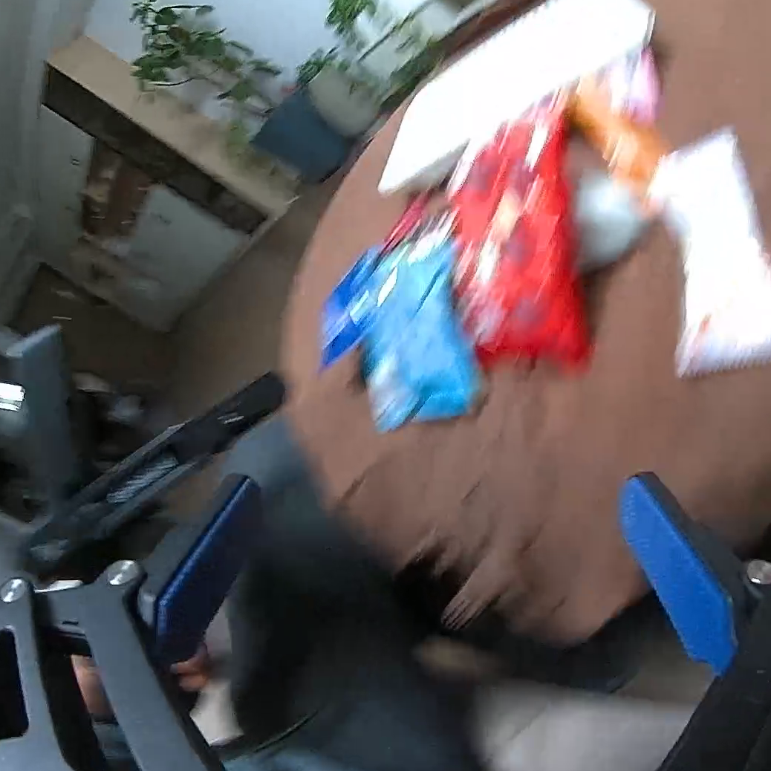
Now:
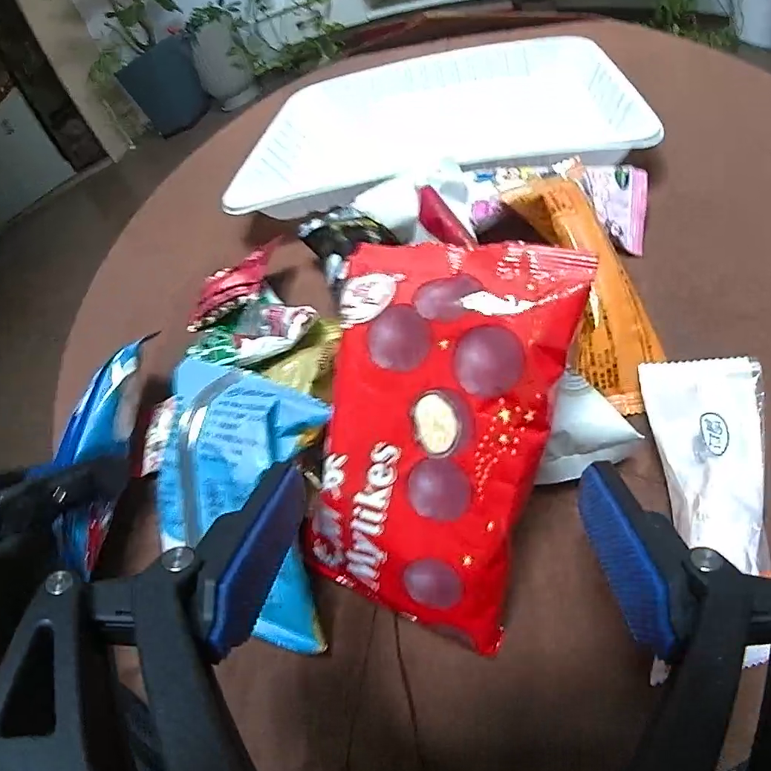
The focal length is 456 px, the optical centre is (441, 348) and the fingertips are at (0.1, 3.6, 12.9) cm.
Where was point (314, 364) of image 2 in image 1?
[448, 229]
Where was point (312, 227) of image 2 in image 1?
[442, 173]
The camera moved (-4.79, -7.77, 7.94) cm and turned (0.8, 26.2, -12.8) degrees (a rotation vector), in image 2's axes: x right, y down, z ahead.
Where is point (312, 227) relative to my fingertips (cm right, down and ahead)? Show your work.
Match in image 1: (442, 173)
Lens distortion: small
Corrected for the turn = (442, 173) rotated by (-0.8, -26.2, 12.8) degrees = (265, 145)
Parallax in y = 145 - 227 = -82 px
Pixels from centre = 145 - 348 = -203 px
Depth = (focal length * move down - pixels from centre * move ahead) / parallax = (456 * (-7.77) - (-203) * 7.94) / (-82) = (-3543.12 - (-1611.82)) / (-82) = -1931.3 / (-82) = 23.6 cm
Right of the camera ~ -7.0 cm
Down from the camera ~ -6.6 cm
From the fingertips = (right, down, depth) - fingertips = (-7.0, -6.6, 23.6) - (0.1, 3.6, 12.9) = (-7.1, -10.2, 10.7) cm
If I closed now, would that point be between the fingertips? no
